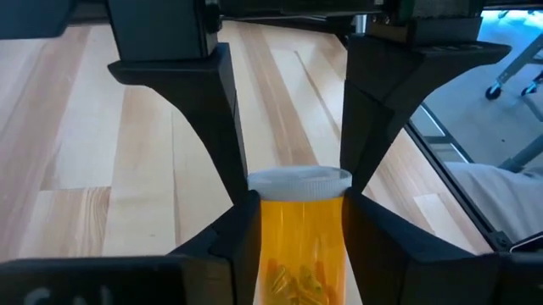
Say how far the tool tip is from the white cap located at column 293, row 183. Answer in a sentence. Measured at the fingertips, my distance to the white cap located at column 293, row 183 is 1.2 cm.
